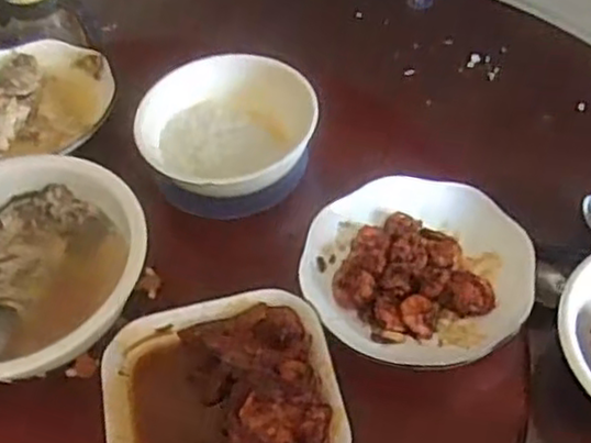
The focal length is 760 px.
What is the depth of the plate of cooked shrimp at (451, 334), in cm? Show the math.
Edge pixels: (297, 271), (535, 271)
True span ~ 20.0 cm
Apparent span = 535 - 297 = 238 px
Distance from the camera = focal length * true span / apparent span = 760 * 20.0 / 238 = 63.9 cm
